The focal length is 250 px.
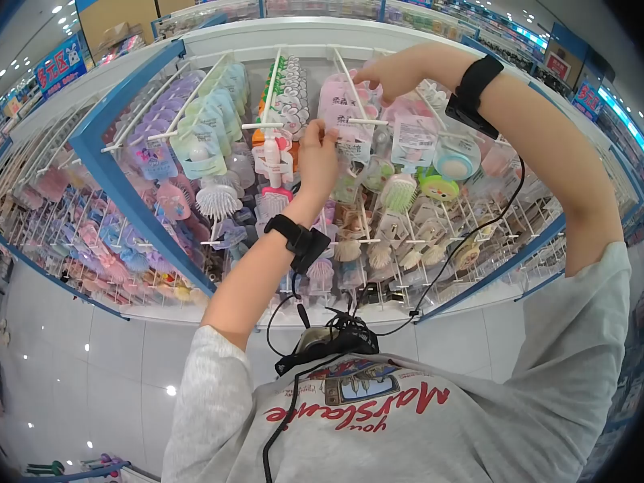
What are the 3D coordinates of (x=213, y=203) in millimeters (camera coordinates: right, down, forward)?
(-194, -68, 408)

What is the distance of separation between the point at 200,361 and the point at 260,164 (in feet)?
0.955

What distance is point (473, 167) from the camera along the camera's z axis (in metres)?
0.358

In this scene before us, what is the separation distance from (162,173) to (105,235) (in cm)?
36.8

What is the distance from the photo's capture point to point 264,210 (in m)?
0.430

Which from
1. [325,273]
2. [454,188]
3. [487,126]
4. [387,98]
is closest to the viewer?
[487,126]

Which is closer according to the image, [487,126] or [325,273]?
[487,126]

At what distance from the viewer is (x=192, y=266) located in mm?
546

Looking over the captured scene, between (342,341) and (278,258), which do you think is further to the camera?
(342,341)

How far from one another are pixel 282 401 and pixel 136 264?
681 mm

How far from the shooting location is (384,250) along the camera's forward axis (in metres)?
0.677

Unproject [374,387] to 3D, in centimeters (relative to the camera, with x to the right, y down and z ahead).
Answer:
(6.3, 16.6, 24.3)

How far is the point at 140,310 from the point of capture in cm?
123.6

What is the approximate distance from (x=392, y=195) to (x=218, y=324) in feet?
1.212

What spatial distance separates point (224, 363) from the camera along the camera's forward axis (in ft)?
0.770

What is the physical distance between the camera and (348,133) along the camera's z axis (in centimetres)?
35.1

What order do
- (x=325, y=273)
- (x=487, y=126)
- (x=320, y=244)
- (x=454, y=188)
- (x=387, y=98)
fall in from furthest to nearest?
(x=325, y=273) > (x=454, y=188) > (x=320, y=244) > (x=387, y=98) > (x=487, y=126)

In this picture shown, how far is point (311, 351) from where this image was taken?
1.669 ft

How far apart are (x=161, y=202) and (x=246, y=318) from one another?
0.282m

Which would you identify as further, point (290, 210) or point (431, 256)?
point (431, 256)

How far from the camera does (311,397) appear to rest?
0.785 ft

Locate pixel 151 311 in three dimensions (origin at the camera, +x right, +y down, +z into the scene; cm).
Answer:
(-106.4, 45.8, 124.6)

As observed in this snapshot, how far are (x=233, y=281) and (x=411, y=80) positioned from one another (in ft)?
1.039
